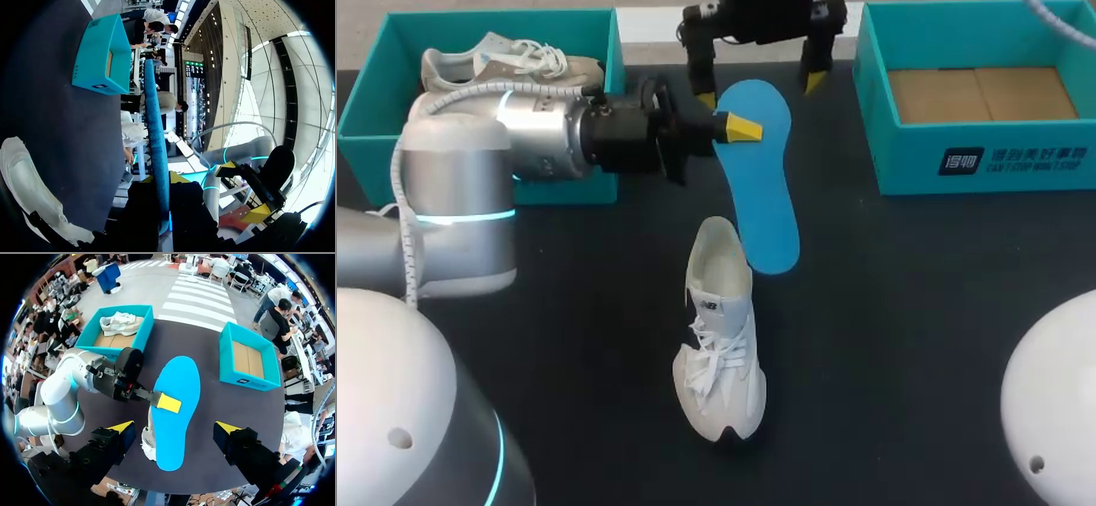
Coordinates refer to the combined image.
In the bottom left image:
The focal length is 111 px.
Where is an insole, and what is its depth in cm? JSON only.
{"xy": [173, 435], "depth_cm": 18.9}
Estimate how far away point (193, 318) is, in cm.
162.0
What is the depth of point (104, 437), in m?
0.06
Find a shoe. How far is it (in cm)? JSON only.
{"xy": [147, 439], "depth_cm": 30.7}
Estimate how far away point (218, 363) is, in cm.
55.1
